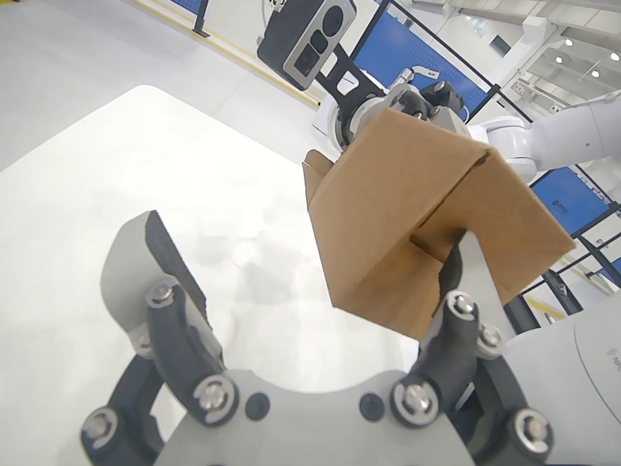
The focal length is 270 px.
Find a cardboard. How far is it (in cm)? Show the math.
Position in the image: (393, 206)
Edge pixels: (329, 292), (497, 153)
Apparent size = √((497 - 329)² + (292 - 153)²) = 218 px
Physical size ≈ 8.3 cm
Distance from the camera = focal length × physical size / apparent size = 270 × 8.3 / 218 = 10.3 cm
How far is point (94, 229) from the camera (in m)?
0.30
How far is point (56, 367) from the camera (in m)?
0.21
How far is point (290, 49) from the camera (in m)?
0.17
